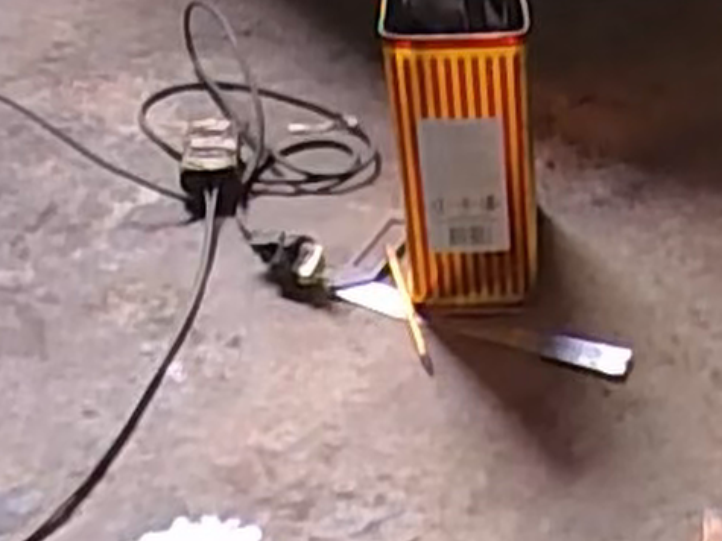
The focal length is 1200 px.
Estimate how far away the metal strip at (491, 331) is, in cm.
93.2
